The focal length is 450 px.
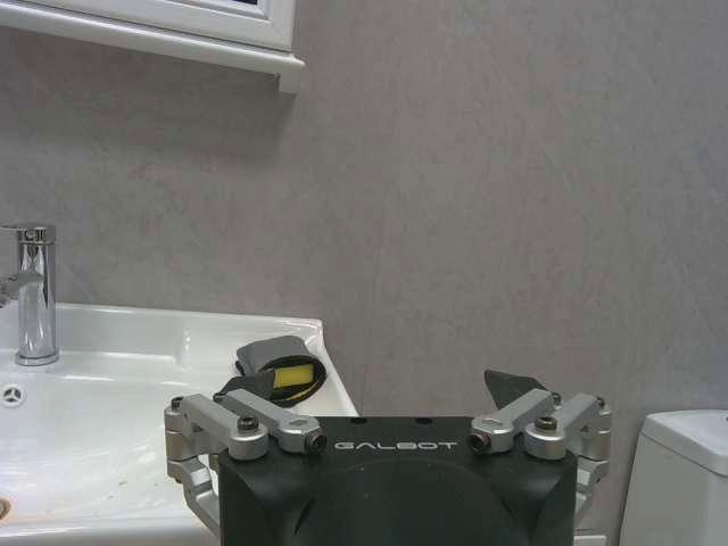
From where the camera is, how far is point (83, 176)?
66.5 centimetres

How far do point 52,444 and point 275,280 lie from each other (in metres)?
0.37

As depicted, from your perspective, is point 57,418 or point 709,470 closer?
point 57,418

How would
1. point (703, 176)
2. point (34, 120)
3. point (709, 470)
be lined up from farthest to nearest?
point (703, 176), point (709, 470), point (34, 120)

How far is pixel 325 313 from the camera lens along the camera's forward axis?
2.525ft

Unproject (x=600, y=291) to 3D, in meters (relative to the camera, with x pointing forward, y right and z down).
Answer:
(0.874, 0.481, 0.030)

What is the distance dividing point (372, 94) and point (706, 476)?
88.8cm

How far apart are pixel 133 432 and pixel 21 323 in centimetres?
21.7

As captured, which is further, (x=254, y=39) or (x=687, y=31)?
(x=687, y=31)

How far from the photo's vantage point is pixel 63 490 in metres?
0.52

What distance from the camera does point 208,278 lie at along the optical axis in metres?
0.72

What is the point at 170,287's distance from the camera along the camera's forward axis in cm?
71.0

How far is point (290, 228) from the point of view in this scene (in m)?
0.74

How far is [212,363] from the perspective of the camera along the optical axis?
2.204 ft

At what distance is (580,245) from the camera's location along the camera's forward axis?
2.794 ft

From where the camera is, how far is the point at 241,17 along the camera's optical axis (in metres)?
0.58

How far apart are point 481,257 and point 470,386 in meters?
0.25

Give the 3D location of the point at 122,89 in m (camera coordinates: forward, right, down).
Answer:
(0.661, -0.352, -0.281)

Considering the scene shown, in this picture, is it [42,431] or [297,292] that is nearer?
[42,431]

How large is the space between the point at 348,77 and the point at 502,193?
1.111ft

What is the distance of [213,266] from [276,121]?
0.26 m

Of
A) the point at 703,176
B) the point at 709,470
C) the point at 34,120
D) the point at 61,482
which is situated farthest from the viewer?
the point at 703,176

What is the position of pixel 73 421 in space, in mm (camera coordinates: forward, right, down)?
(575, -371, 190)
